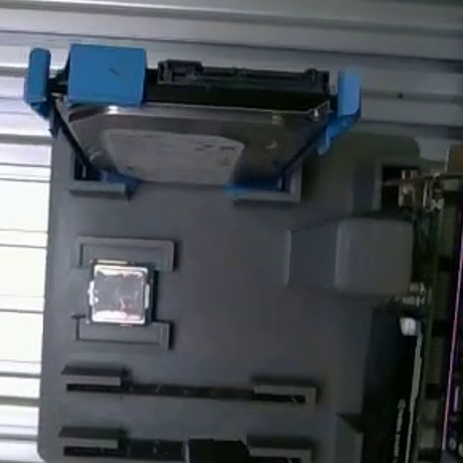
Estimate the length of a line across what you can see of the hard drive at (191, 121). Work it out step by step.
True span ≈ 11.5 cm
Edges: (33, 106), (337, 135)
Span in pixels = √((337 − 33)² + (135 − 106)²) = 305 px
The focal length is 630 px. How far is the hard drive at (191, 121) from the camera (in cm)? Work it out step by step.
Distance from the camera = focal length × true span ÷ span in pixels = 630 × 11.5 ÷ 305 = 23.8 cm
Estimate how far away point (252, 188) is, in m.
0.336
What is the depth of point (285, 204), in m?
0.366
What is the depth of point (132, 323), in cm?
35.8
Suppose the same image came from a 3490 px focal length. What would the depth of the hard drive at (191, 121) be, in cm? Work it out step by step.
Distance from the camera = focal length × true span ÷ span in pixels = 3490 × 11.5 ÷ 305 = 131.6 cm
